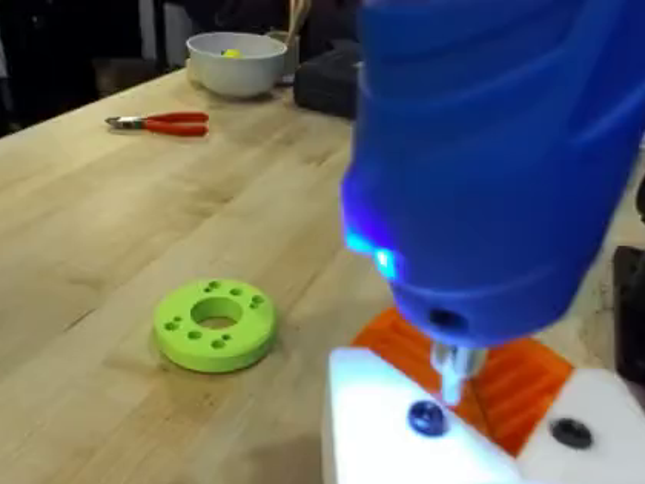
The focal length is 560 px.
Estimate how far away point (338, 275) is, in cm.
49.5
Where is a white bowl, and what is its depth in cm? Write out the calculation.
Pixel: (240, 77)
Edge pixels: (191, 65), (283, 65)
Size in pixels = 283 - 191 = 92 px
Actual size: about 13.7 cm
Depth = focal length * actual size / size in pixels = 560 * 13.7 / 92 = 83.4 cm
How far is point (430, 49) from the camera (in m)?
0.069
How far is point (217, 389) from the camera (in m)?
0.376
